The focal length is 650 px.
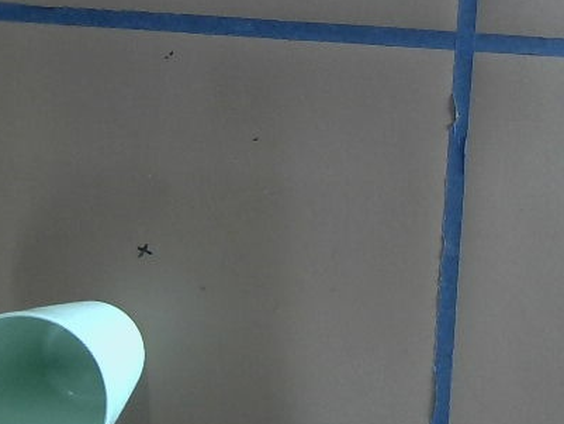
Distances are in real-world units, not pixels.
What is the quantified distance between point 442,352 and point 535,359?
0.050 m

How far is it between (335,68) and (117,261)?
157 millimetres

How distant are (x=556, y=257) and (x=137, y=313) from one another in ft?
0.750

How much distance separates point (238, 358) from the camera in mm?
359

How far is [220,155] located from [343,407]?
5.98 inches

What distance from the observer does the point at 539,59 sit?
33.7 cm

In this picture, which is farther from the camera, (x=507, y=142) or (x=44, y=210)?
(x=44, y=210)

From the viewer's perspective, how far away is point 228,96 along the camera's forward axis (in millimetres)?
353

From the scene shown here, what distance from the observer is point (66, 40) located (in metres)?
0.360

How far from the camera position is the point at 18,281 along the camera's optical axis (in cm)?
36.9

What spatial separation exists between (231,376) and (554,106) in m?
0.228

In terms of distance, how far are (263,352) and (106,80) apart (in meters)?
0.170

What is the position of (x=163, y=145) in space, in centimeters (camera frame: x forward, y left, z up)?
(35.8, 6.4, 3.6)

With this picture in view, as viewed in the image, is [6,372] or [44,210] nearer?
[6,372]

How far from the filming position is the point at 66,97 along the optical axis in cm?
36.1

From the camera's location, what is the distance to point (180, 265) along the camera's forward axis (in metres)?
0.360

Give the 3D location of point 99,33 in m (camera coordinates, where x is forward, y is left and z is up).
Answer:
(0.358, 0.098, 0.097)

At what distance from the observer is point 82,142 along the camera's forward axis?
0.362 m

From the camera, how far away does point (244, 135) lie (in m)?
0.353

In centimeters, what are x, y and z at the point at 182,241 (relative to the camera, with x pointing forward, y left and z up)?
(35.9, 5.4, -1.6)
